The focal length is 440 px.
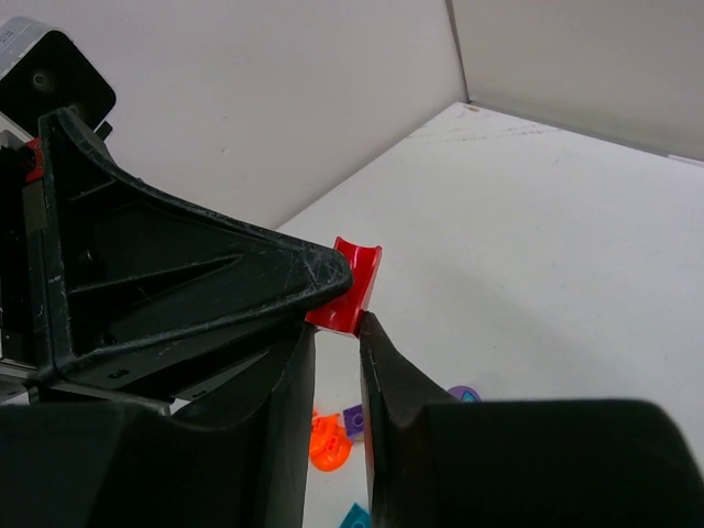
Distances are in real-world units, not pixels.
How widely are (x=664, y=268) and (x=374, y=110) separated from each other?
0.526 metres

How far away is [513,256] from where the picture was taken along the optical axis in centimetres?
52.4

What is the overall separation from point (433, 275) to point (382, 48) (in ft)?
1.391

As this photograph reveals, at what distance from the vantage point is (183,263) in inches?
5.27

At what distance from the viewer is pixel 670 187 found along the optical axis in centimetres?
50.1

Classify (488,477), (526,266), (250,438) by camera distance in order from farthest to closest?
(526,266) → (250,438) → (488,477)

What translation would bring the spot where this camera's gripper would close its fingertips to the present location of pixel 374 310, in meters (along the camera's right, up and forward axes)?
(0.031, -0.036, 0.406)

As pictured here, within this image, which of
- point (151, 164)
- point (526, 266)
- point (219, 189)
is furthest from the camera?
point (219, 189)

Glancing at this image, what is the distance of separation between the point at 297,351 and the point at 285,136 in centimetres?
66.4

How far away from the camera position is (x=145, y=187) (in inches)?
5.61

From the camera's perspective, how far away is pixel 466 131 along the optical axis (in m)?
0.750

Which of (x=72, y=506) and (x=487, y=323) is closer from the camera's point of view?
(x=72, y=506)

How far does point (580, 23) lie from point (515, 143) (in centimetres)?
17.4

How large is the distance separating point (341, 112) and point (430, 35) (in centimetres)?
21.2

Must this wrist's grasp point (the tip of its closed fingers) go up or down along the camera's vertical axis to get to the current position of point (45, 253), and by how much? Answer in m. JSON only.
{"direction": "up", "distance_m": 0.023}

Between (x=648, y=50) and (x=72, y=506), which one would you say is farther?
(x=648, y=50)

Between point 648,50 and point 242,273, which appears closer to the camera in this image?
point 242,273

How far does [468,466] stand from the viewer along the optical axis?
34mm

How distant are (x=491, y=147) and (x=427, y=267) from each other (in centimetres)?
25.7

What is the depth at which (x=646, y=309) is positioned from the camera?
16.34 inches

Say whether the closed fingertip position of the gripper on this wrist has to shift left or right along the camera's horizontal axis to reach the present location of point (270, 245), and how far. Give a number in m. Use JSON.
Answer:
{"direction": "left", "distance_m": 0.021}

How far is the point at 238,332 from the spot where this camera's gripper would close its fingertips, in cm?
3.5

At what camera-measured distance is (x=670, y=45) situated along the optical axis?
1.604 feet

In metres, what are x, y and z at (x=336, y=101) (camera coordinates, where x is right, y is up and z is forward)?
(-0.031, 0.282, 0.739)

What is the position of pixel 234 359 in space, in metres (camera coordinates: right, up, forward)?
(-0.042, -0.032, 0.151)

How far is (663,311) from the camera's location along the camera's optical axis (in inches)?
16.01

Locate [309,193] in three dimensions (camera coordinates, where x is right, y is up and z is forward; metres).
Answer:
(-0.082, 0.136, 0.797)
